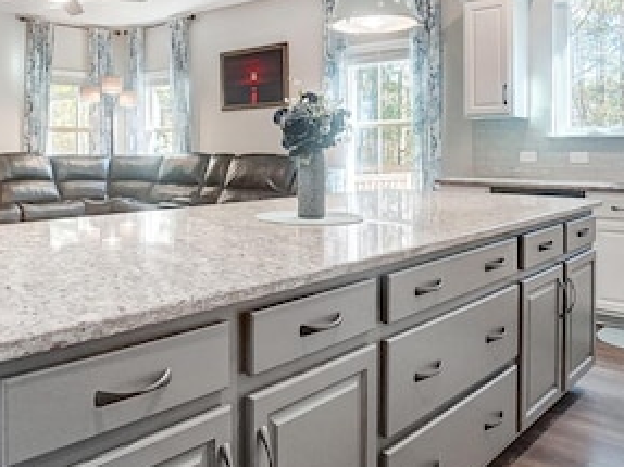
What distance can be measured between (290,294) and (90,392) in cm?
54

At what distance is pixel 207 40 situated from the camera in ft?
23.6

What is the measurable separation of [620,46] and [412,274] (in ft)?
12.5

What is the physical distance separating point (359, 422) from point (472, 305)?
0.68 m

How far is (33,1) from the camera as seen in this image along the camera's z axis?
6108 mm

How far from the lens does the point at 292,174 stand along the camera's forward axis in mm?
6088

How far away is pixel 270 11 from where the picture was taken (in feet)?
21.6

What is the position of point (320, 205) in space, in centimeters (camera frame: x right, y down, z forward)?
(2, -11, 231)

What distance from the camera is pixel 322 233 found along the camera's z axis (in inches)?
79.0

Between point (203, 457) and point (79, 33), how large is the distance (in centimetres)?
757

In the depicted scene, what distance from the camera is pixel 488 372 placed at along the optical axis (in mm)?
2298

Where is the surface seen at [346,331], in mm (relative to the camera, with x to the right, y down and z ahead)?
(73, 231, 1580)

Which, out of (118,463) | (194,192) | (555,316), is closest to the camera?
(118,463)

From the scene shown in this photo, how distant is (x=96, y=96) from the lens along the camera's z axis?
21.8ft

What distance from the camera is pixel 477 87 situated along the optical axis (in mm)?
4994

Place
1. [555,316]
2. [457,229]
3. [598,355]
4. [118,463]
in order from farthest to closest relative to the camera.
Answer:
[598,355]
[555,316]
[457,229]
[118,463]

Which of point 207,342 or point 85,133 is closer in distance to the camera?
point 207,342

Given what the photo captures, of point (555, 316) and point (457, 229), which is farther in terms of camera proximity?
point (555, 316)

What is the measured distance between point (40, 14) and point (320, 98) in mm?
5983

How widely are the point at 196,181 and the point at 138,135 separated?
1.71 meters

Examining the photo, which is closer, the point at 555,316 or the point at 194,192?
the point at 555,316

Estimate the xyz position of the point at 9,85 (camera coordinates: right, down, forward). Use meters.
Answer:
(-3.64, -1.77, 6.85)

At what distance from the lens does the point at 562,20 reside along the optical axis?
16.1 feet
